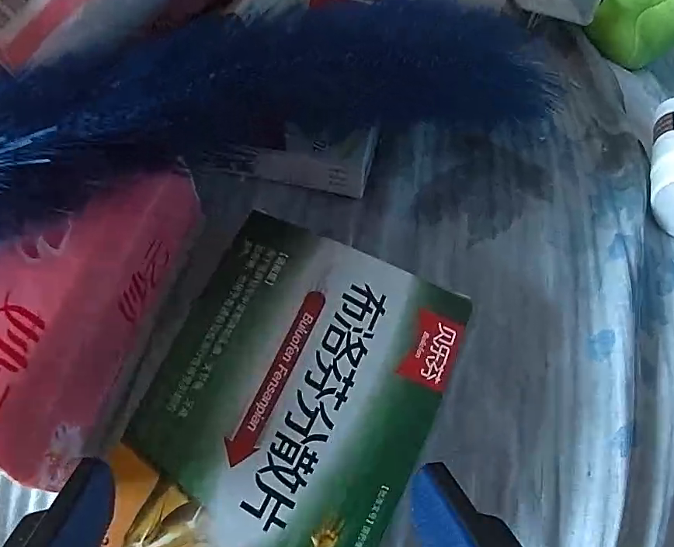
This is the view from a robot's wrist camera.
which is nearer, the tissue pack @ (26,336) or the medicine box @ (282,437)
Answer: The tissue pack.
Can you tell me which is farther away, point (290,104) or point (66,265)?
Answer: Point (290,104).
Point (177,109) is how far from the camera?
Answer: About 5.3 inches.
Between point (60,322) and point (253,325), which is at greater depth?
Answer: Point (253,325).
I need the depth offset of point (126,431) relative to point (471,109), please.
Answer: About -2.8 inches.
